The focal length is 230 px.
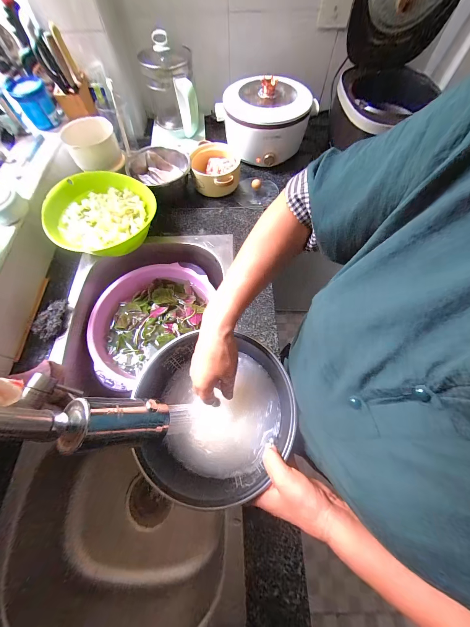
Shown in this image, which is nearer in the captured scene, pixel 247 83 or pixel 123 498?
pixel 123 498

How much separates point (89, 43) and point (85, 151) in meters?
0.34

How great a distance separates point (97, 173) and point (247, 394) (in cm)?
68.1

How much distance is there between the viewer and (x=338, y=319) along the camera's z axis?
0.777ft

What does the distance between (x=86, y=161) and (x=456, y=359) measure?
89.6cm

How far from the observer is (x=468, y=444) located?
0.16m

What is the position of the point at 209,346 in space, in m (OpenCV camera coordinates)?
(-0.032, 0.043, 0.294)

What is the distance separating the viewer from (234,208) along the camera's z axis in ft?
2.25

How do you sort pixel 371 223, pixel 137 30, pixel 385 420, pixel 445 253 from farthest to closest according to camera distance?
pixel 137 30 > pixel 371 223 > pixel 385 420 > pixel 445 253

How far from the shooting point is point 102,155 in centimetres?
67.3

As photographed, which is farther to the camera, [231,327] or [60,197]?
[60,197]

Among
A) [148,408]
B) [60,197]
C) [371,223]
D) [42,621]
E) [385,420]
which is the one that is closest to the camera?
[385,420]

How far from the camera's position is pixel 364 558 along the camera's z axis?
0.23 metres

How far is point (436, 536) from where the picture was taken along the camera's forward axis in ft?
0.51

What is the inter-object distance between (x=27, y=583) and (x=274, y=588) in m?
0.42

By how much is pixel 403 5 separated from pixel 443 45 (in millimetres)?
232

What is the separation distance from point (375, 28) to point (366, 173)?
102.4 centimetres

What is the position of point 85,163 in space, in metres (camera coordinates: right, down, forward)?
(-0.429, -0.429, 0.660)

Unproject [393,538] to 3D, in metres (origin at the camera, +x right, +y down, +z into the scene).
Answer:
(0.125, 0.179, 0.183)

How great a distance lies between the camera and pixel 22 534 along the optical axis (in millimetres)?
446

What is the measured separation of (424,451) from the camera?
0.558 ft

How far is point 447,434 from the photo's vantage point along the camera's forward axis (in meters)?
0.17

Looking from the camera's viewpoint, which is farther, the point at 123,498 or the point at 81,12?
the point at 81,12
